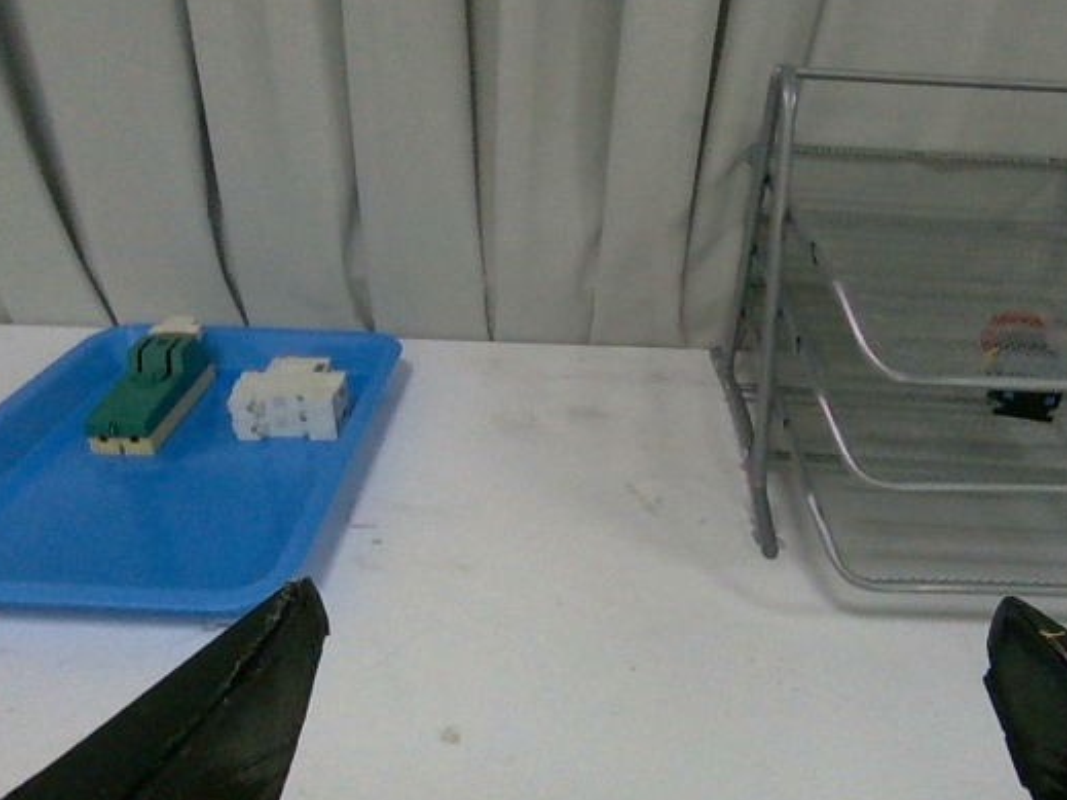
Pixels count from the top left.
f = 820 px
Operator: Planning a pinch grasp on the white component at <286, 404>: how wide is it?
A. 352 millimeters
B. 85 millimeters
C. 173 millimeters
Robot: B
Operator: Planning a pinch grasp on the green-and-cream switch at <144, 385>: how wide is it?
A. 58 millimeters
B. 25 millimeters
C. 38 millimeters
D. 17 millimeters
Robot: A
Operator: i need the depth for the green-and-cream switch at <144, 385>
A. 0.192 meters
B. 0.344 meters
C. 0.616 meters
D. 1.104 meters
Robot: C
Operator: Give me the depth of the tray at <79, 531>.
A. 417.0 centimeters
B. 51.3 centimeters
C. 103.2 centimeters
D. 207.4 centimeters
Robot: B
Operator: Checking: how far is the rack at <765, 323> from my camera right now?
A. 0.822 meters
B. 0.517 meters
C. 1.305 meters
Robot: B
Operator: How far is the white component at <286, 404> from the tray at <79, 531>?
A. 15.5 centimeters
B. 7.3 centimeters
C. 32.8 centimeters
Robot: A
